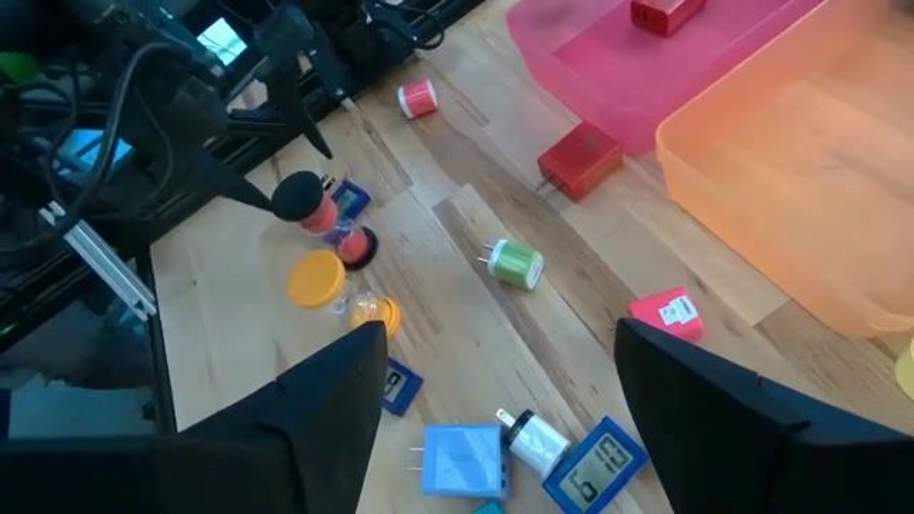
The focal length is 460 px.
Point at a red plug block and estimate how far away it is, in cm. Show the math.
Location: (581, 159)
Edges: (553, 184), (607, 137)
Apparent size = √((607 − 553)² + (184 − 137)²) = 72 px
True size ≈ 5.9 cm
Depth = focal length × true size ÷ apparent size = 460 × 5.9 ÷ 72 = 37.7 cm
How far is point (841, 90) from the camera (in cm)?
36.0
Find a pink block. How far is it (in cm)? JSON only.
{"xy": [667, 311], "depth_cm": 29.9}
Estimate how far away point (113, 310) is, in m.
1.042
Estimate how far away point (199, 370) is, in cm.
45.7
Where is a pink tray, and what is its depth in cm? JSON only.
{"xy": [623, 73], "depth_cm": 44.2}
